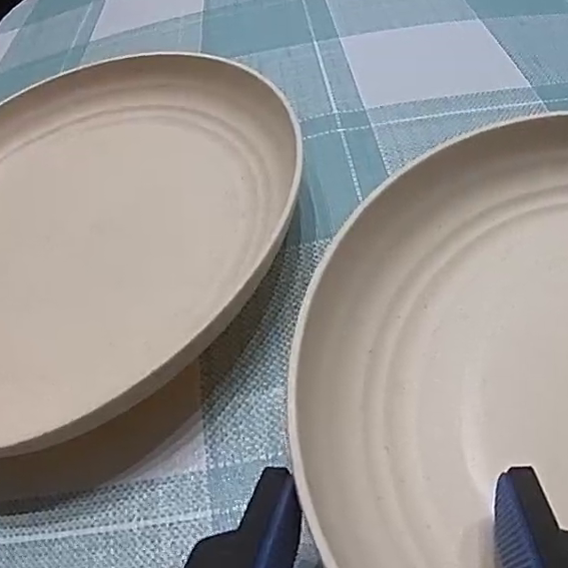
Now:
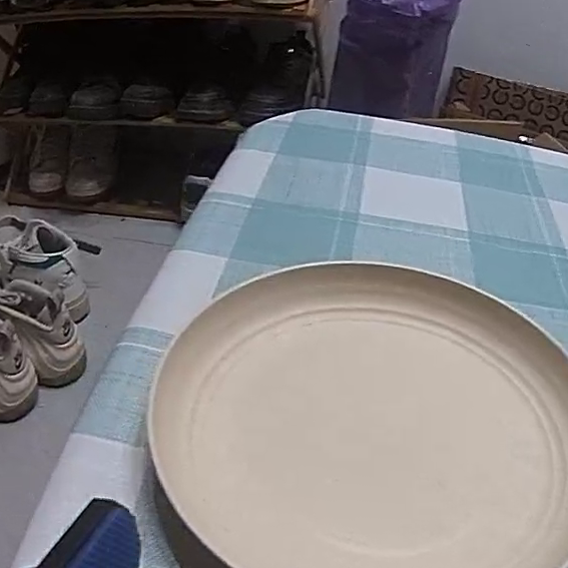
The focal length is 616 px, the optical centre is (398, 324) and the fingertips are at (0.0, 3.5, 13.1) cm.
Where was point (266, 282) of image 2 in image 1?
out of view
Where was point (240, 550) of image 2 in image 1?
out of view
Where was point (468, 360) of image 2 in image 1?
[168, 130]
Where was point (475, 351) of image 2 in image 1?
[175, 118]
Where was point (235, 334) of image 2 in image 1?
out of view
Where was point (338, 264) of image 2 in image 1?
[23, 94]
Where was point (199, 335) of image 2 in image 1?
out of view
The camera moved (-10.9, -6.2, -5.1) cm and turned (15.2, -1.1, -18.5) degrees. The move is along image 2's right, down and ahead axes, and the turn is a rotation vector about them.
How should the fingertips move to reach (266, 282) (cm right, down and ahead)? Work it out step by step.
Match in image 1: out of view, so can't triangulate
Estimated depth ≈ 30.3 cm
Right of the camera = (x − centre x) × depth ÷ focal length = (266 − 398) × 30.3 ÷ 616 = -6.5 cm
Down from the camera = (y − centre y) × depth ÷ focal length = (282 − 324) × 30.3 ÷ 616 = -2.1 cm
Offset = (right, down, depth) − fingertips = (-6.5, -2.1, 30.3) − (0.0, 3.5, 13.1) = (-6.5, -5.6, 17.2) cm
Would closing now pinch that exact spot? no
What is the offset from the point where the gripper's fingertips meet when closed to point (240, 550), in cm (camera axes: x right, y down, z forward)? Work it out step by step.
Match in image 1: out of view, so can't triangulate
Estimated depth ≈ 20.5 cm
Right of the camera ≈ -5.6 cm
Down from the camera ≈ 8.1 cm
Offset = (right, down, depth) − fingertips = (-5.6, 8.1, 20.5) − (0.0, 3.5, 13.1) = (-5.6, 4.6, 7.4) cm
Would closing now pinch that exact spot? no
